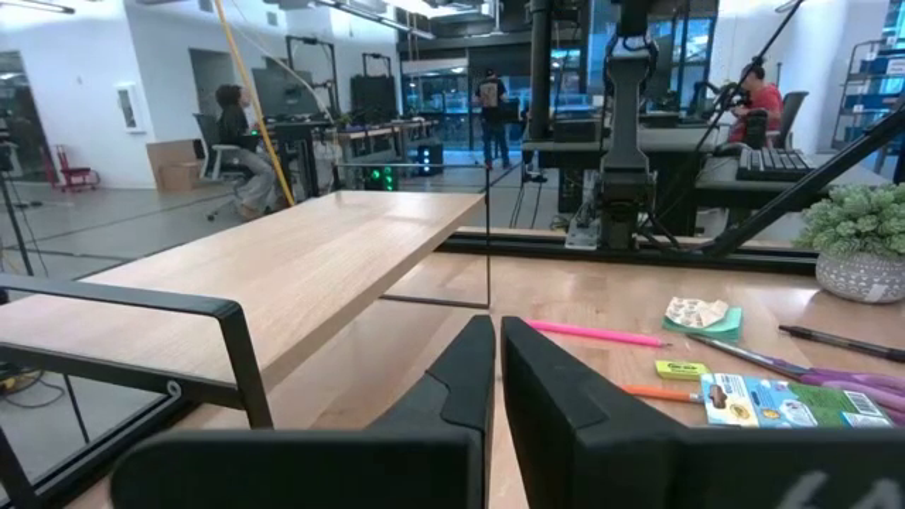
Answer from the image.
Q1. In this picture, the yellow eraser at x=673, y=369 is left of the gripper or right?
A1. right

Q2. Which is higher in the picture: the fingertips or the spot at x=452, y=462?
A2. the fingertips

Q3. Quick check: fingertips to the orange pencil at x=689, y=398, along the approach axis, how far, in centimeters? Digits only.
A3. 23

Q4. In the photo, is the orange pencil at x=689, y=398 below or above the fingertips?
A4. below

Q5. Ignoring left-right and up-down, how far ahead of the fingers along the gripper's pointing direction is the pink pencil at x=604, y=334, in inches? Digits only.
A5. 14

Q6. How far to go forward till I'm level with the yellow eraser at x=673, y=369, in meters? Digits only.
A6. 0.27

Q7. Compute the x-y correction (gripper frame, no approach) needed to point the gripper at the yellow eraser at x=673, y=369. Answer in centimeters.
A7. 19 right and 19 down

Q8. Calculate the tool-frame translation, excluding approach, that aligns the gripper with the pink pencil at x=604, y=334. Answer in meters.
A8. 0.15 right and 0.19 down

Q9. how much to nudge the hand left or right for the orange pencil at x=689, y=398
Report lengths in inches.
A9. 7 right

